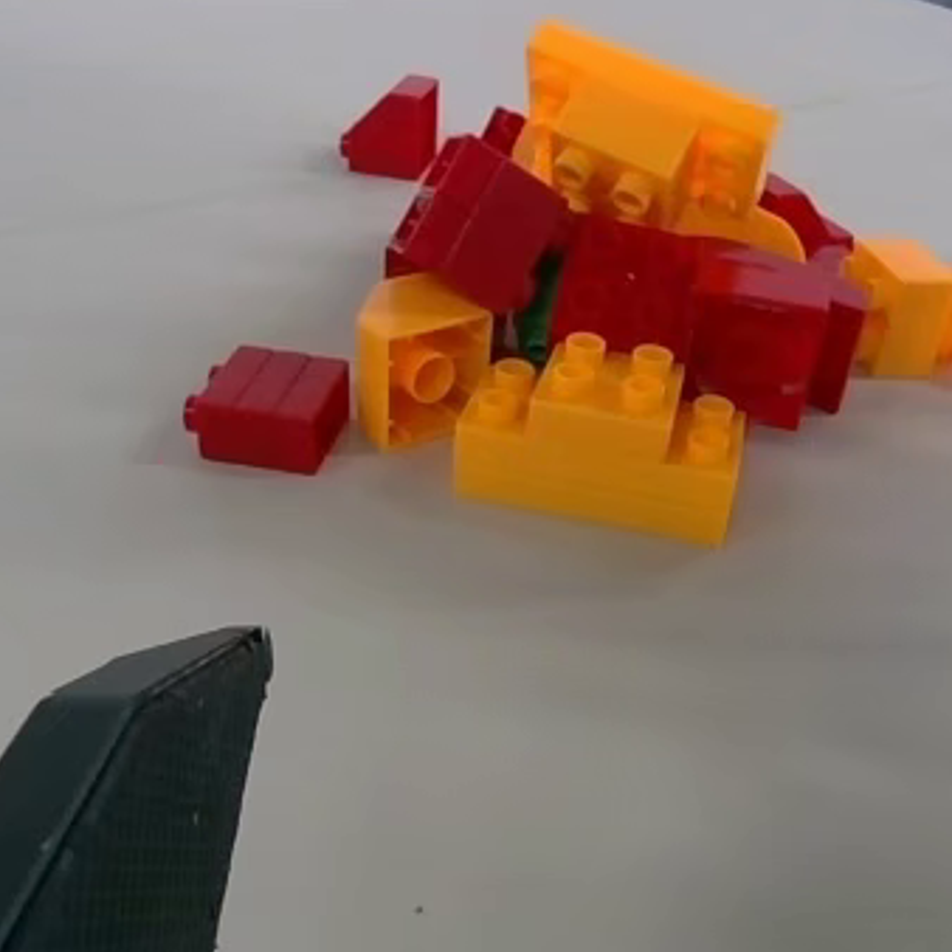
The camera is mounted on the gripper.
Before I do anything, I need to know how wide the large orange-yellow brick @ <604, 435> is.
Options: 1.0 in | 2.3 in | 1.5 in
1.5 in

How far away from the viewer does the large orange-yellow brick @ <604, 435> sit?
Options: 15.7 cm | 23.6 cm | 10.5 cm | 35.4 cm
23.6 cm

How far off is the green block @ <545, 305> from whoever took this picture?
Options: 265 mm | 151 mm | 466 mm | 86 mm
265 mm

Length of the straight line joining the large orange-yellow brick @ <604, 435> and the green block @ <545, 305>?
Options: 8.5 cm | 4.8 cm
4.8 cm

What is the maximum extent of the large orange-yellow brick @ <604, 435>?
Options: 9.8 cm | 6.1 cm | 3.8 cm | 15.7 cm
6.1 cm

